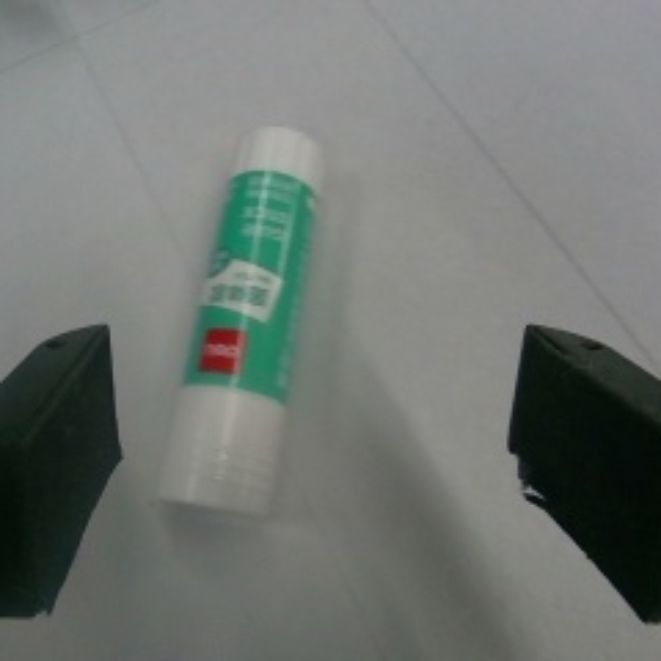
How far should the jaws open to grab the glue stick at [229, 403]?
Approx. 2.2 cm

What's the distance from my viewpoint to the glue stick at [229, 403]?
Approx. 12.7 cm

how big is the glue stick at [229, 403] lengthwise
Approx. 9.3 cm

